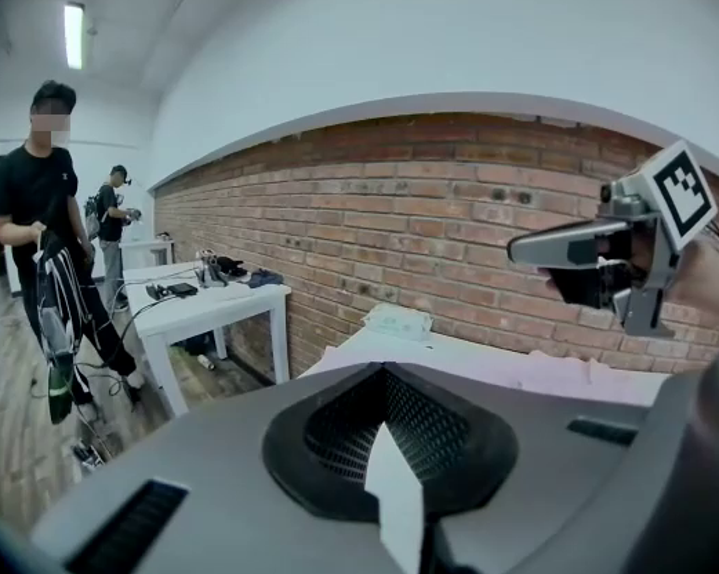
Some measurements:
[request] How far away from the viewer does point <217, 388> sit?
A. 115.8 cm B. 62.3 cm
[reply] A
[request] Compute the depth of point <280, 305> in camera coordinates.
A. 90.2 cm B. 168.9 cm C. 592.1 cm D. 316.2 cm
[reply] A
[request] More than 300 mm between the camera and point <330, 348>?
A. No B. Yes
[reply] B
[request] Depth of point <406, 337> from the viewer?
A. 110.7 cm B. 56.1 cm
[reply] B
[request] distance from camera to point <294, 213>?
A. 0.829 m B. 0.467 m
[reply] A
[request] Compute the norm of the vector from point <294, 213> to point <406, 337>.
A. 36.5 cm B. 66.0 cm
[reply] B
